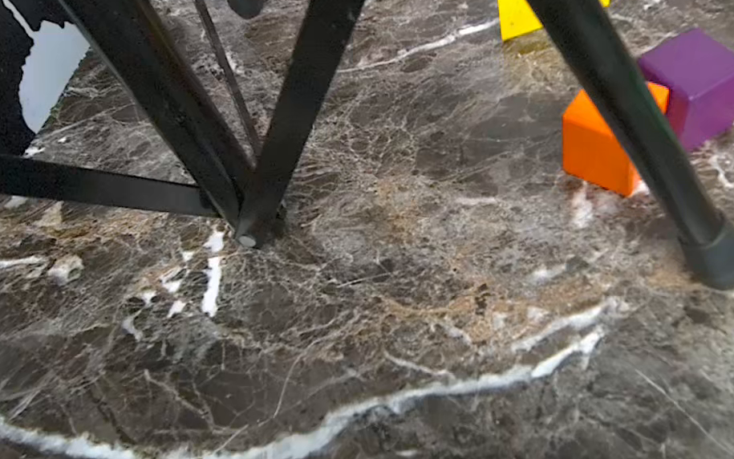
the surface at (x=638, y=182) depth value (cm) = 19.4
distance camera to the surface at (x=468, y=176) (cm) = 22.1
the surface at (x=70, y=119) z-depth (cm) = 33.4
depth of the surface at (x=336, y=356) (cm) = 19.4
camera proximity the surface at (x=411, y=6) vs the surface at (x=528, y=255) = surface at (x=528, y=255)
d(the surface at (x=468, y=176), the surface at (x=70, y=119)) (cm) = 23.9
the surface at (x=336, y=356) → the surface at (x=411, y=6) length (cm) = 20.0
